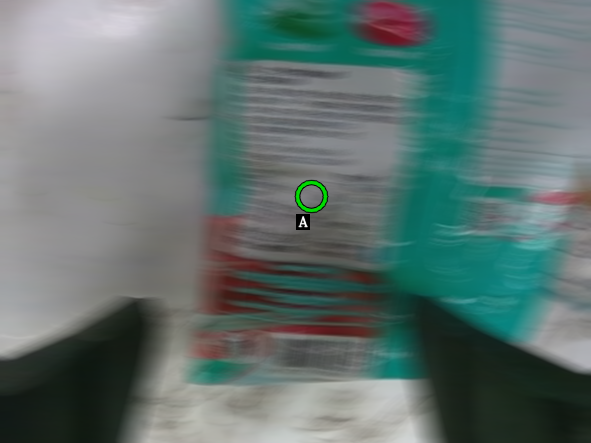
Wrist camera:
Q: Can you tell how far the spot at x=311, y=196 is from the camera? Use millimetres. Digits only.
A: 138
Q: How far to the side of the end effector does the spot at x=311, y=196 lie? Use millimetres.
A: right by 9
